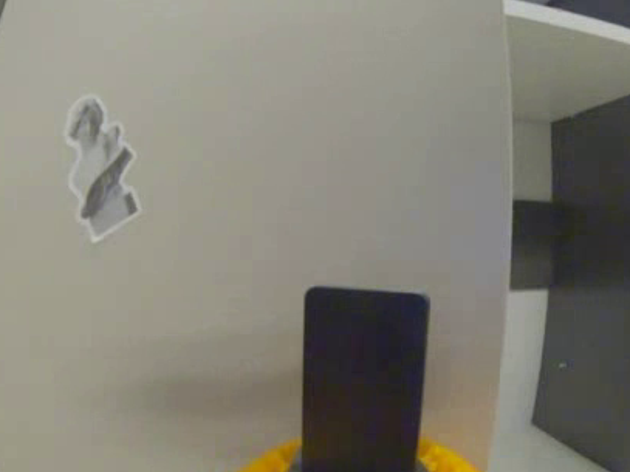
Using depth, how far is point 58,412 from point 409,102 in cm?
18.3

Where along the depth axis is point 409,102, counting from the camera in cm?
16.5

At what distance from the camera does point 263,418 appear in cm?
16.6

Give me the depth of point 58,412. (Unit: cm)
15.8

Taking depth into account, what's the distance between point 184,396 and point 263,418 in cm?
2.9

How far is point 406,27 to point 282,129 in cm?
6.4

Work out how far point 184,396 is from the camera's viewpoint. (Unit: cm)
16.3

